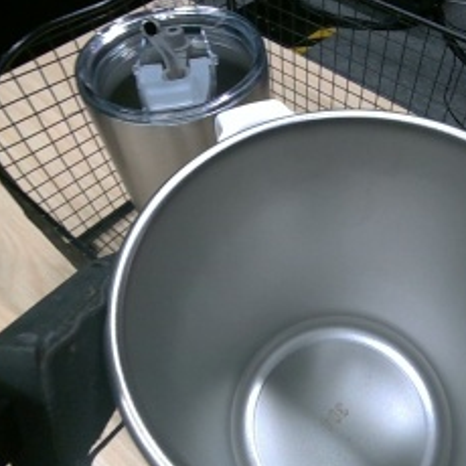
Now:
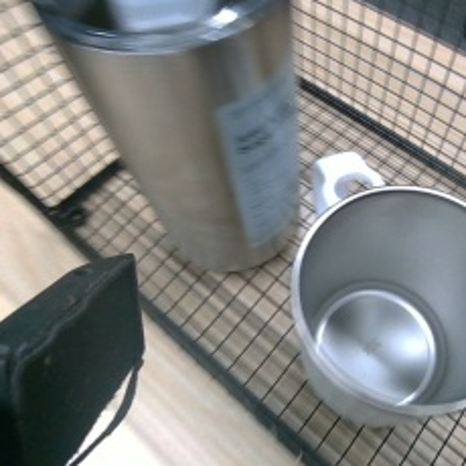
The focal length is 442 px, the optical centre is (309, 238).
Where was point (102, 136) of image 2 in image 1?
[113, 184]
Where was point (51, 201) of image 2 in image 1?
[66, 239]
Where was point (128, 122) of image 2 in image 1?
[142, 172]
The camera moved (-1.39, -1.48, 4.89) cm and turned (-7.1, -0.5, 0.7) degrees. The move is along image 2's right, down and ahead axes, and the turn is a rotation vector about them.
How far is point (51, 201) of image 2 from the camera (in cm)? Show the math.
In image 1: (66, 239)
Lens distortion: small
Without the rotation = (66, 239) rotated by (7.1, 0.5, -0.7) degrees = (69, 187)
Shift in x = 69 − 51 = 18 px
Pixels from centre = 69 − 309 = -240 px
Depth = (focal length × move right − pixels from centre × move ahead) ÷ shift = (442 × (-1.39) − (-240) × 4.89) ÷ 18 = (-614.38 − (-1173.6)) ÷ 18 = 559.22 ÷ 18 = 31.1 cm
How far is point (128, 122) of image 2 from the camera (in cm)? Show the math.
In image 1: (142, 172)
Lens distortion: small
Without the rotation = (142, 172) rotated by (7.1, 0.5, -0.7) degrees = (141, 117)
Shift in x = 141 − 128 = 13 px
Pixels from centre = 141 − 309 = -168 px
Depth = (focal length × move right − pixels from centre × move ahead) ÷ shift = (442 × (-1.39) − (-168) × 4.89) ÷ 13 = (-614.38 − (-821.52)) ÷ 13 = 207.14 ÷ 13 = 15.9 cm
